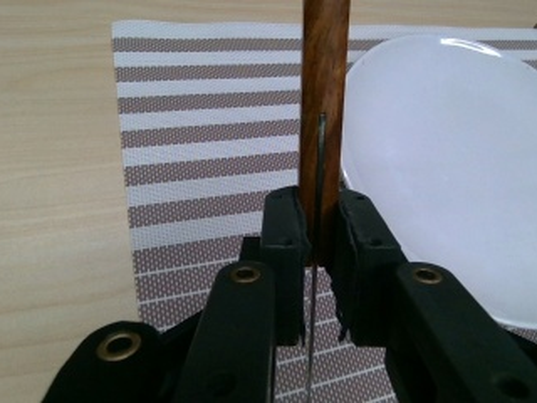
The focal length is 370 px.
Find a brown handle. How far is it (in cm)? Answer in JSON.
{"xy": [326, 24], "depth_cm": 8.3}
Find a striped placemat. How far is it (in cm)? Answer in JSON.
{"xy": [207, 76], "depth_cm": 22.2}
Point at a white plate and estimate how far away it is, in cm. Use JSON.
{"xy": [482, 160], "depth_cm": 23.4}
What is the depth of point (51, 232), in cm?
16.5
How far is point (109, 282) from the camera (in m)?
0.161
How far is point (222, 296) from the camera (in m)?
0.065
